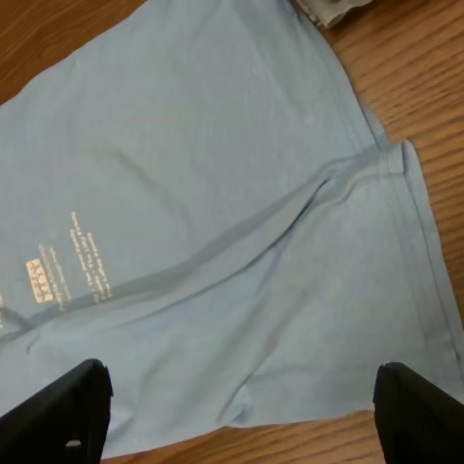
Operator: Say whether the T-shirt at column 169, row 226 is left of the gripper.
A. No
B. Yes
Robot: B.
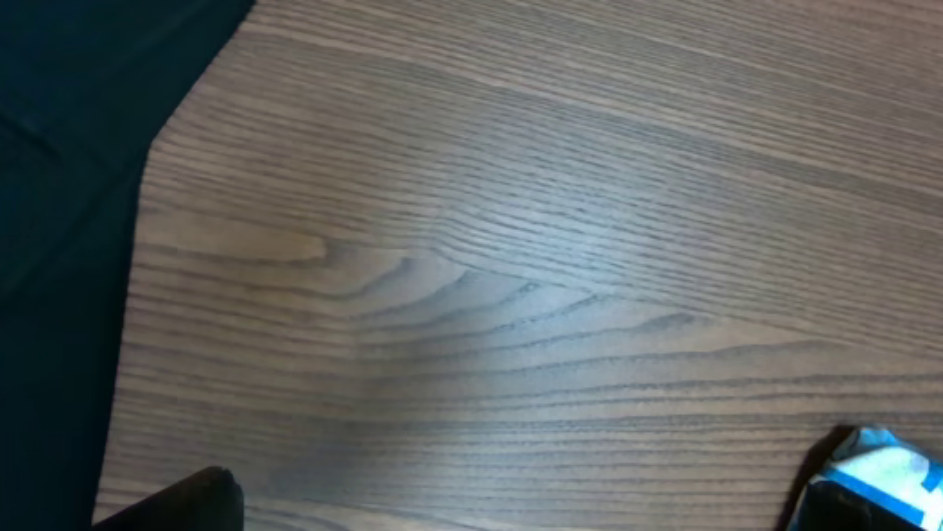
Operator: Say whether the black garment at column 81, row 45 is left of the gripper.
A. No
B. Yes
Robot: B.
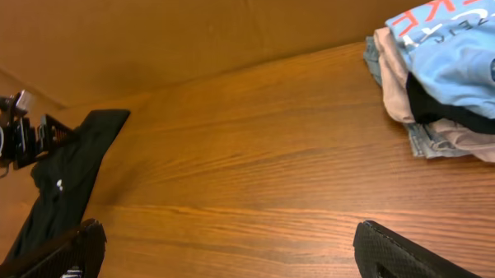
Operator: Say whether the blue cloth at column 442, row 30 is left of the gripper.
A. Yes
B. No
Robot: B.
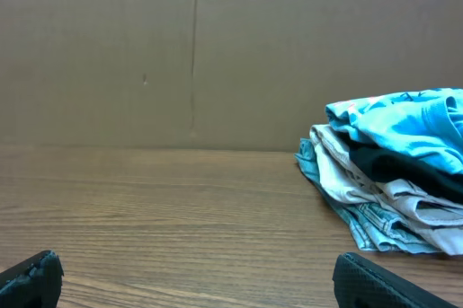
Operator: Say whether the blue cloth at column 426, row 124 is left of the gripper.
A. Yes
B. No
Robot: B.
